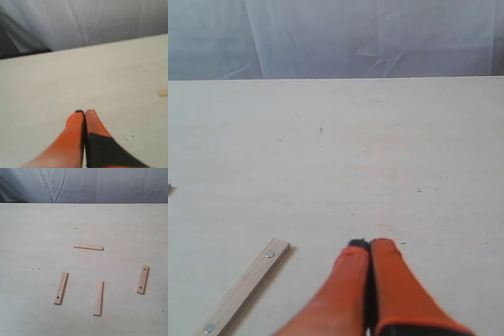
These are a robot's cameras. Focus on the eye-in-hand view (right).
(1) Up or down, and how much, to bring the fingers in line with the two-holed stick at pixel 239,295 in the wrist camera picture?
A: 132 mm down
B: 132 mm up
Solution: A
(2) Could you estimate how far the two-holed stick at pixel 239,295 is from the camera?
A: 580 mm
B: 304 mm
Solution: B
(3) what sideways move puts the gripper in line with the two-holed stick at pixel 239,295?
A: 105 mm to the left
B: 105 mm to the right
Solution: A
